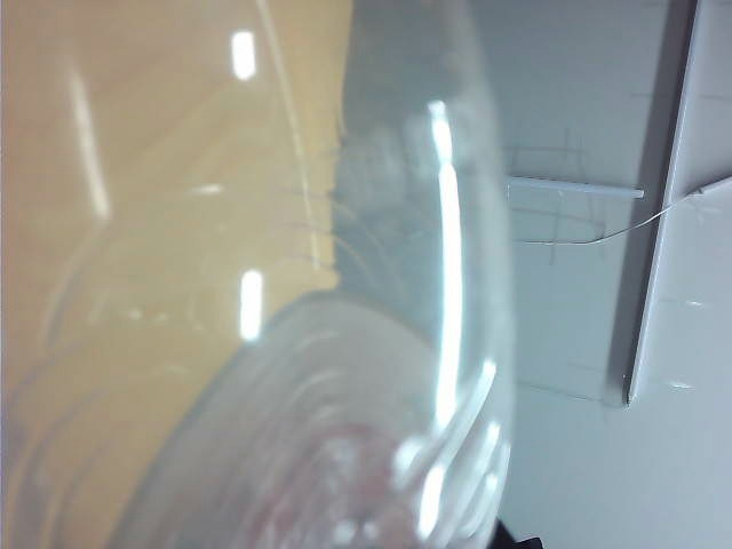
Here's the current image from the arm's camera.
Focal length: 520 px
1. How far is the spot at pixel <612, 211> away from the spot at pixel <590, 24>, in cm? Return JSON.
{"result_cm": 53}
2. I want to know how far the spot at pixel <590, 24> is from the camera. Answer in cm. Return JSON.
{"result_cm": 146}
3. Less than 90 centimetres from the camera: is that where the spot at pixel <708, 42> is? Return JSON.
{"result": false}
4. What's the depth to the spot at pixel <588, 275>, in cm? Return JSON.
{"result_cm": 159}
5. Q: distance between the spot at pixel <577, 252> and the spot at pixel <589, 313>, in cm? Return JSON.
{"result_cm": 19}
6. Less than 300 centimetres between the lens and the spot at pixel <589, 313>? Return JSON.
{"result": true}
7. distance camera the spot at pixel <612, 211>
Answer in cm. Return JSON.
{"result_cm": 156}
